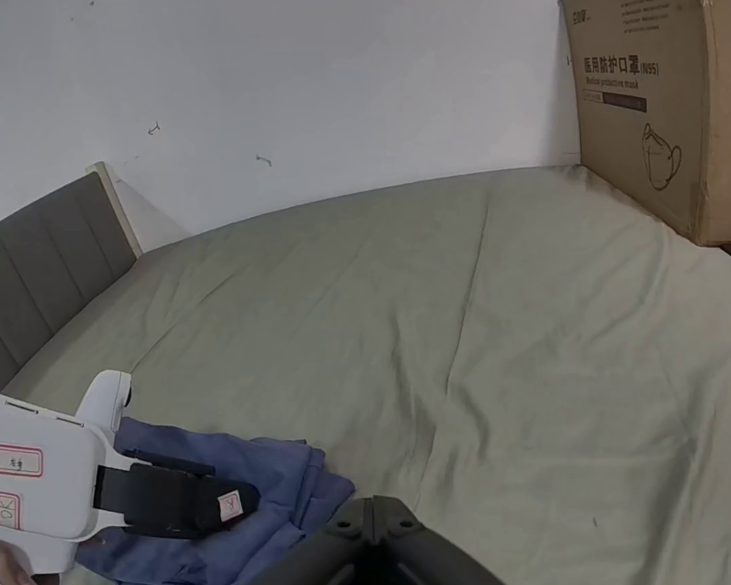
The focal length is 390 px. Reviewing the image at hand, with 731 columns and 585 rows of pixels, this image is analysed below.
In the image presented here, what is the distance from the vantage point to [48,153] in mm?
1128

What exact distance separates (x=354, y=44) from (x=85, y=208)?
3.165 ft

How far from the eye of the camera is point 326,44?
3.096ft

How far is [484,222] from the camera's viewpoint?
0.71 m

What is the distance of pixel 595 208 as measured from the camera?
0.68m

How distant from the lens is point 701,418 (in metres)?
0.24

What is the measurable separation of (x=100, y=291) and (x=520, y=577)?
4.284ft

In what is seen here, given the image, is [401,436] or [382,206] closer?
[401,436]

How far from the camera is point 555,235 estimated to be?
59.8cm

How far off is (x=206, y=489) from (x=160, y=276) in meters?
0.86

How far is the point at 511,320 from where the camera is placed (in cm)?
42.6

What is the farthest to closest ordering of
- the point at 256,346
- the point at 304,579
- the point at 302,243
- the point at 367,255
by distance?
the point at 302,243
the point at 367,255
the point at 256,346
the point at 304,579

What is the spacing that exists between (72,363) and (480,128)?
1.16m

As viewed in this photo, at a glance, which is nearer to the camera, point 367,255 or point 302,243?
point 367,255

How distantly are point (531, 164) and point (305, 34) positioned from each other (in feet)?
2.43

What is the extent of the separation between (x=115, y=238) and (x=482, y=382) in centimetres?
130.4

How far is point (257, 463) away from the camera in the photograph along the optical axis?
10.57 inches

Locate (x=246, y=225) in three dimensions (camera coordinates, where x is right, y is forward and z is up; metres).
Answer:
(-0.354, 1.120, 0.204)

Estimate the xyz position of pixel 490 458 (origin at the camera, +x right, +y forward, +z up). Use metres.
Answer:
(0.100, 0.277, -0.129)

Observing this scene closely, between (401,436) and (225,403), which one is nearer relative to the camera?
(401,436)

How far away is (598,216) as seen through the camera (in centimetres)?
63.9

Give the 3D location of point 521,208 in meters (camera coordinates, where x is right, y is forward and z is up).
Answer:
(0.312, 0.736, 0.176)

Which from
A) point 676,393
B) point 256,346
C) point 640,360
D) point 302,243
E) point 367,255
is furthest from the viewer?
point 302,243
